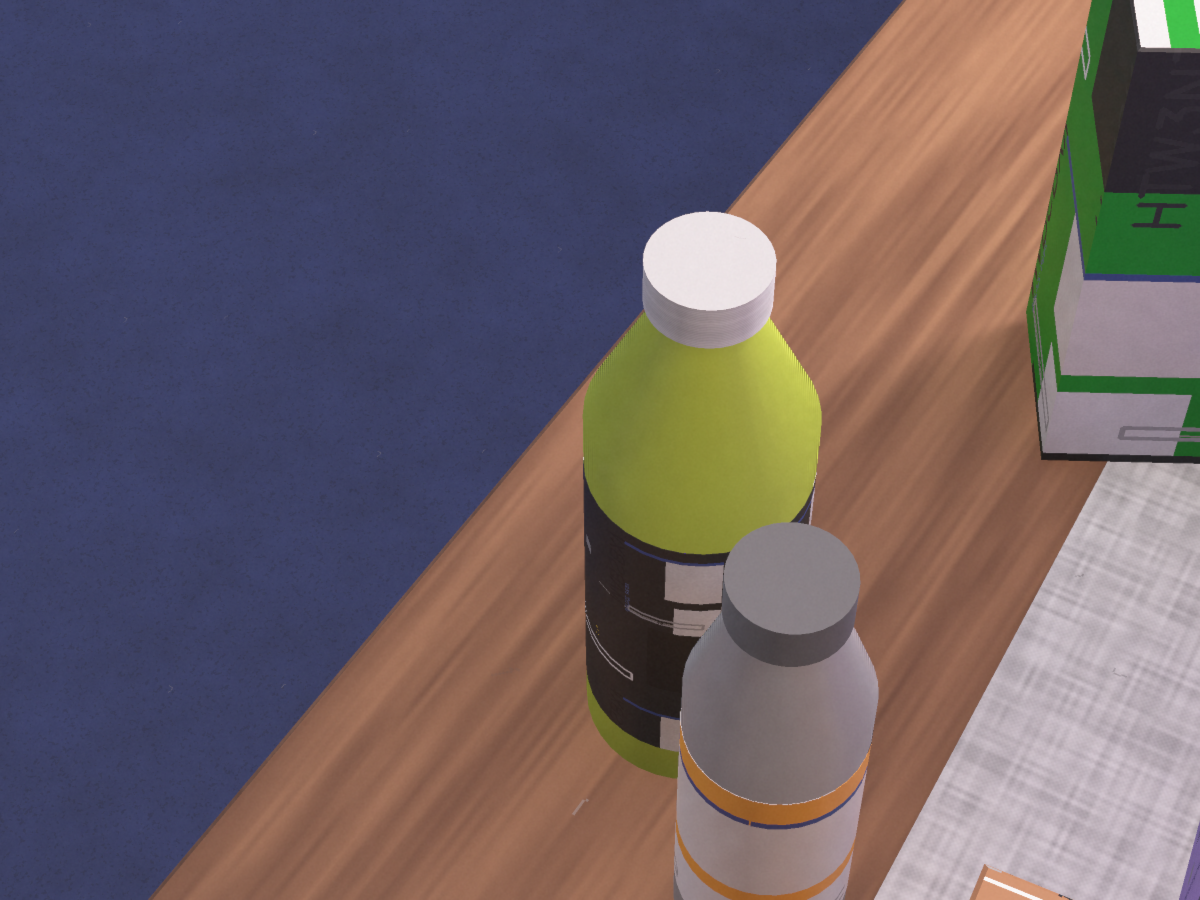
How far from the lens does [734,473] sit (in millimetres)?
556

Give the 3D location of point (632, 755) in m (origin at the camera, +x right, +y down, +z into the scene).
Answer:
(0.009, 0.085, 0.659)

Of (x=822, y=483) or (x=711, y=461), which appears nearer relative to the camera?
(x=711, y=461)

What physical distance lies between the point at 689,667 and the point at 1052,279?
21.9 centimetres

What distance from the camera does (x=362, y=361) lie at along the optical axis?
1642mm

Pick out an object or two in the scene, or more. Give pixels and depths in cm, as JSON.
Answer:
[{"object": "bottle", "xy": [685, 469], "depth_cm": 55.5}]

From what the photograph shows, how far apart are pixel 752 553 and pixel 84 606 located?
1060 millimetres

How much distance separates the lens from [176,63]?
5.988 ft

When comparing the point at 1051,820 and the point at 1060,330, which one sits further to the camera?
the point at 1060,330

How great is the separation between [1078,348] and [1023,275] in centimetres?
9.6

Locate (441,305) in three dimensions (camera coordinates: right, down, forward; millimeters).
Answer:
(-112, -102, 1673)

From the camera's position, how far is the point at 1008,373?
74.9cm

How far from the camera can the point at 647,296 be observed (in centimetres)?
53.5

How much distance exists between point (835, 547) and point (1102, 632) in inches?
7.43

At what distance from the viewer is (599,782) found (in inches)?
25.95

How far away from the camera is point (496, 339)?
65.09 inches

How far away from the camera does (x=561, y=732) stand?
0.669 m

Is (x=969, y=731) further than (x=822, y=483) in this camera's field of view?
No
